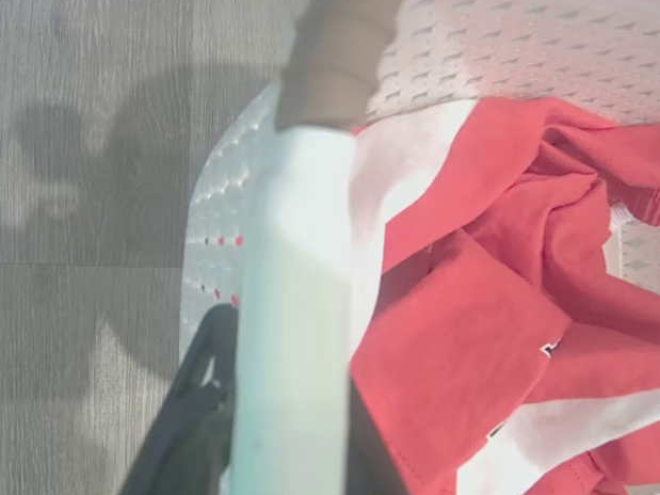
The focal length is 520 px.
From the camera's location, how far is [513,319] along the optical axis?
0.17 m

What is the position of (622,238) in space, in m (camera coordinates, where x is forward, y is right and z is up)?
(0.288, 0.153, 0.005)

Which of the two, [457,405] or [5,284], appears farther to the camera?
[5,284]

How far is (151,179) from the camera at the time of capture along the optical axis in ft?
1.32

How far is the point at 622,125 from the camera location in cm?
22.9

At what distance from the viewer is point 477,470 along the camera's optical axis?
0.619 feet

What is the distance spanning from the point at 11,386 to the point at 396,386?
1.061 feet

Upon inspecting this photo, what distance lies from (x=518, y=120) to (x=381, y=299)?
0.279 ft

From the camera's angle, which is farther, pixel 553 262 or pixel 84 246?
pixel 84 246

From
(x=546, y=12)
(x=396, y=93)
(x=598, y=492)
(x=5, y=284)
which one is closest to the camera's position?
(x=546, y=12)

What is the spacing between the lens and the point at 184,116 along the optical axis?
0.41 m

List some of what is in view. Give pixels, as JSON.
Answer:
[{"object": "white side handle", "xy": [292, 310]}]

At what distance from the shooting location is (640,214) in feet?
0.84

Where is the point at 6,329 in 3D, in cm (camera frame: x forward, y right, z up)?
(36.1, -23.7, -6.0)

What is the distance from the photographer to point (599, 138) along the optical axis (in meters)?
0.22

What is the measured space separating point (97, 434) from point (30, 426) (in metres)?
0.05

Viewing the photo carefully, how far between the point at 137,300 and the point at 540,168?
1.006ft

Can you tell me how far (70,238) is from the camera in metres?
0.38
